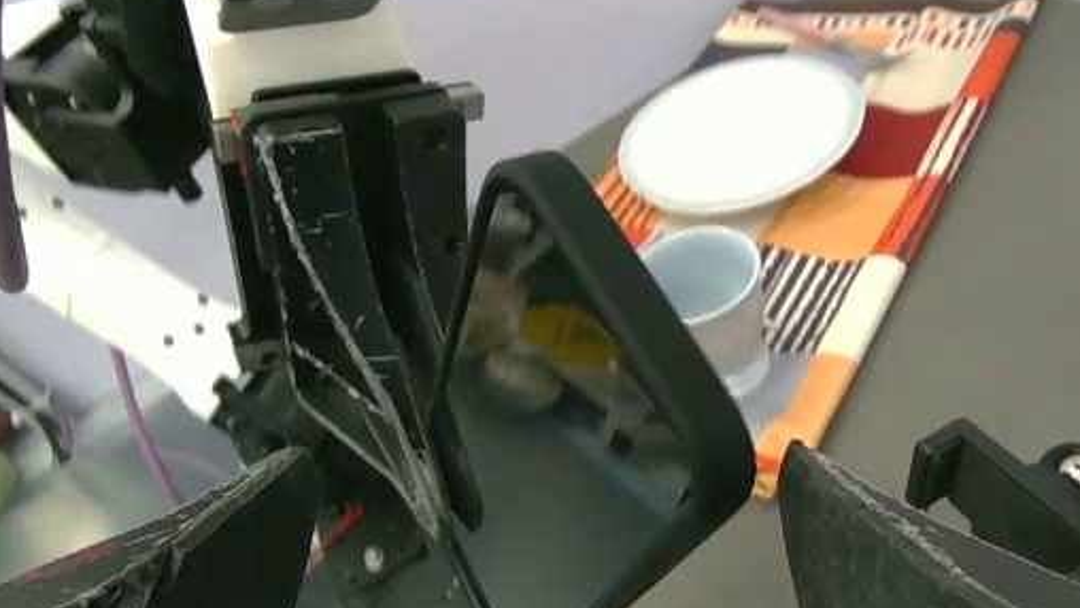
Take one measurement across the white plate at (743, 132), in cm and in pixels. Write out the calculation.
Actual size ≈ 20.8 cm
Edge pixels: (622, 174), (862, 94)
Size in pixels = √((862 - 622)² + (174 - 94)²) = 253 px
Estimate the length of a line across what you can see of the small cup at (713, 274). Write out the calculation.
Actual size ≈ 10.5 cm
Edge pixels: (684, 230), (768, 356)
Size in pixels = √((768 - 684)² + (356 - 230)²) = 151 px
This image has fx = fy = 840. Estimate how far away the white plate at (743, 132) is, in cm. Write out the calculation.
Depth = focal length · actual size / size in pixels = 840 · 20.8 / 253 = 69.1 cm
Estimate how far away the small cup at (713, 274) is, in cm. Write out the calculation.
Depth = focal length · actual size / size in pixels = 840 · 10.5 / 151 = 58.4 cm
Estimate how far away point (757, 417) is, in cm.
55.5
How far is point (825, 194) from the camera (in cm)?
67.0
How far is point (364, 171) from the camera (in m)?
0.240
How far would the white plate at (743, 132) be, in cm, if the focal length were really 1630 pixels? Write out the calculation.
Depth = focal length · actual size / size in pixels = 1630 · 20.8 / 253 = 134.0 cm
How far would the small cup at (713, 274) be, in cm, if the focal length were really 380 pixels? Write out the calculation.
Depth = focal length · actual size / size in pixels = 380 · 10.5 / 151 = 26.4 cm
